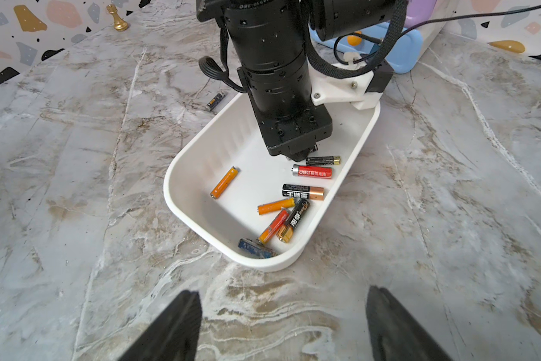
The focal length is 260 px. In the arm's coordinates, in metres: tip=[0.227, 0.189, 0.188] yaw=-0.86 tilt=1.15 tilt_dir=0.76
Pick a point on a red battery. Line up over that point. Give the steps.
Red battery: pixel (309, 171)
Going straight down, the gripper lands at: (303, 350)
Error right in the picture ~ 0.013 m
Error up in the picture ~ 0.165 m
Picture right, in the arm's axes = (cos(yaw), sin(yaw)) = (cos(-0.86), sin(-0.86)) = (0.652, -0.758)
Picture up, in the arm's axes = (-sin(yaw), cos(yaw)) = (0.758, 0.652)
Move = error right * picture right + error up * picture up = 0.013 * (0.652, -0.758) + 0.165 * (0.758, 0.652) = (0.134, 0.098) m
Goal = tip + move = (0.227, 0.189) + (0.134, 0.098) = (0.361, 0.287) m
Length of the move = sqrt(0.134**2 + 0.098**2) = 0.166 m
Lined up already (within 0.02 m)? 0.166 >= 0.02, so no
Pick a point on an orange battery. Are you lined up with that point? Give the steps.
Orange battery: pixel (232, 173)
Going straight down, the gripper lands at: (303, 350)
Error right in the picture ~ -0.084 m
Error up in the picture ~ 0.169 m
Picture right, in the arm's axes = (cos(yaw), sin(yaw)) = (cos(-0.86), sin(-0.86)) = (0.652, -0.758)
Picture up, in the arm's axes = (-sin(yaw), cos(yaw)) = (0.758, 0.652)
Move = error right * picture right + error up * picture up = -0.084 * (0.652, -0.758) + 0.169 * (0.758, 0.652) = (0.073, 0.174) m
Goal = tip + move = (0.227, 0.189) + (0.073, 0.174) = (0.300, 0.363) m
Length of the move = sqrt(0.073**2 + 0.174**2) = 0.189 m
Lined up (within 0.02 m)? 0.189 >= 0.02, so no
